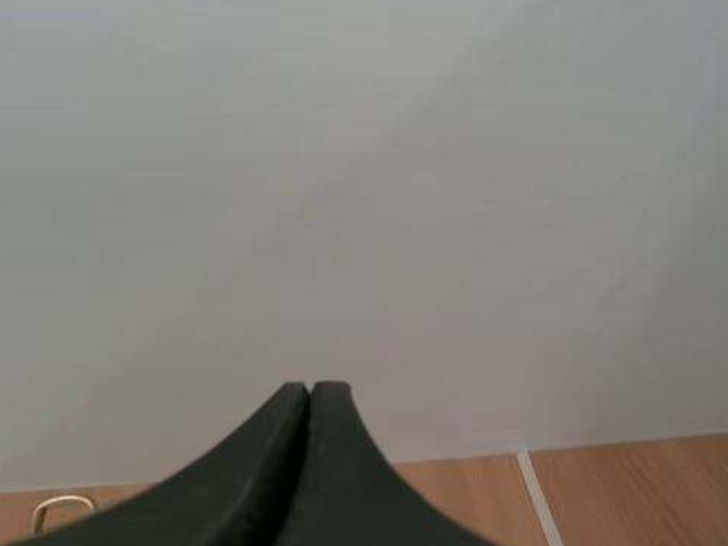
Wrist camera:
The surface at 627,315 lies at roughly 0.534 m from the camera.
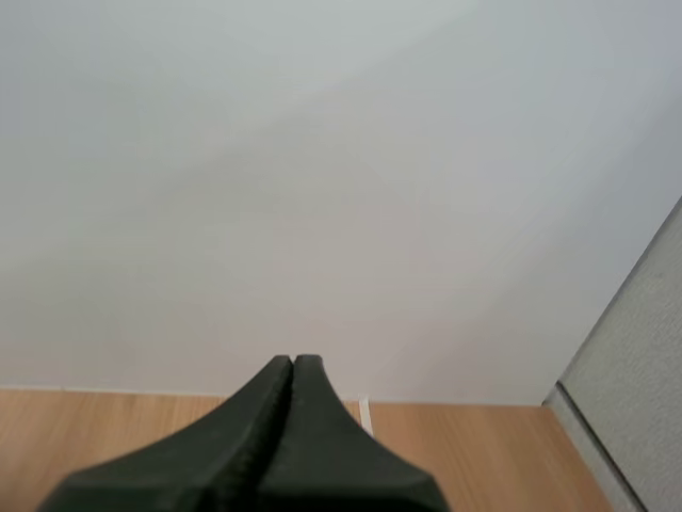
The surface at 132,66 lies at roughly 0.291 m from the camera.
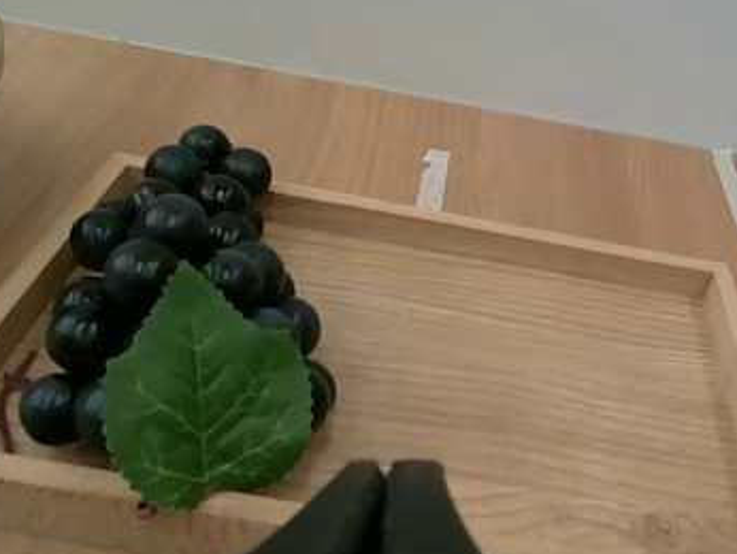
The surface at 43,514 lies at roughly 0.235 m from the camera.
